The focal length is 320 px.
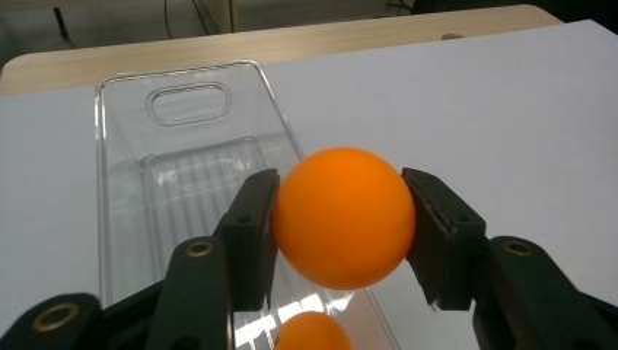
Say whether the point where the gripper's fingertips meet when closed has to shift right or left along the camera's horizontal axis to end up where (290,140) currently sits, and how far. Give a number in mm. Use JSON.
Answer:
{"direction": "left", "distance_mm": 20}

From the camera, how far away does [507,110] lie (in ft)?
1.113

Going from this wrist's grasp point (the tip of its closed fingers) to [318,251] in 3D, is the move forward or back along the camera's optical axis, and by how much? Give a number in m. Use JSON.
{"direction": "back", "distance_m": 0.036}

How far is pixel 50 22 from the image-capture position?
1.272m

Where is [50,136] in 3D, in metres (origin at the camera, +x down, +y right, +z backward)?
(-0.031, -0.205, -0.249)

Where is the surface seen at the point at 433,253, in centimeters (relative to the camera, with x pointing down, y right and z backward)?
(1.8, 2.9, -7.4)

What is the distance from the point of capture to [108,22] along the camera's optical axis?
1.315m

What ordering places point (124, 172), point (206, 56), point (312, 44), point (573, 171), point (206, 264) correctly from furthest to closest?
point (312, 44)
point (206, 56)
point (573, 171)
point (124, 172)
point (206, 264)

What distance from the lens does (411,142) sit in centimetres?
29.2

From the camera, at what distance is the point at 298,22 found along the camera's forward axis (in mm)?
1642

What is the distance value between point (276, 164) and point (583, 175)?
0.934 ft

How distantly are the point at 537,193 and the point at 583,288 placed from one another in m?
0.081

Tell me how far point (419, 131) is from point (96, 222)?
0.899 feet

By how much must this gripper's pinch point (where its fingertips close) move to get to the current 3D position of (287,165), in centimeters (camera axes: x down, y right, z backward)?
(-1.5, -2.7, -14.6)

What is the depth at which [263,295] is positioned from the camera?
0.075 meters

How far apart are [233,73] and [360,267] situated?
0.181m

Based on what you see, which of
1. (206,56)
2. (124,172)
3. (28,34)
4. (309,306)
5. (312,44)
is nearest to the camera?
(309,306)

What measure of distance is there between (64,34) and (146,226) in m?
1.445

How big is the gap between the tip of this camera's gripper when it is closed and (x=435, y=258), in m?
0.046

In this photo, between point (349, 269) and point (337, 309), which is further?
point (337, 309)

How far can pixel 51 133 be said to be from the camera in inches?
9.87

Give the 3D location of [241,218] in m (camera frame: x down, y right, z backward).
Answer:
(0.010, -0.016, -0.073)

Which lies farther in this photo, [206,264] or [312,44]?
[312,44]

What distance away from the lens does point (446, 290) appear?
0.072m

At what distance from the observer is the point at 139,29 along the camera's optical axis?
1316mm

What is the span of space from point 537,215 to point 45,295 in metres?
0.351

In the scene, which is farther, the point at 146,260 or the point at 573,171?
the point at 573,171
